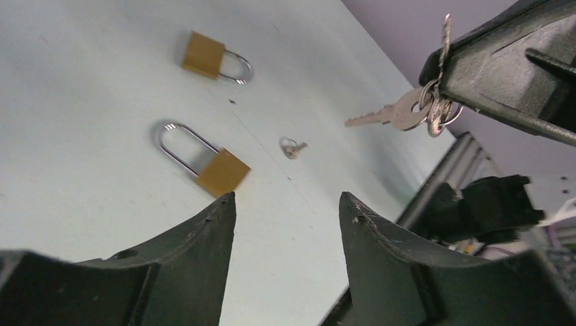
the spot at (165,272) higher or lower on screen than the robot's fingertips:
Lower.
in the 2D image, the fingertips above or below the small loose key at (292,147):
Below.
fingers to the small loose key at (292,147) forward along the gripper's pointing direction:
21.3 cm.
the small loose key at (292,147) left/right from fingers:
Right: 0.5 cm.
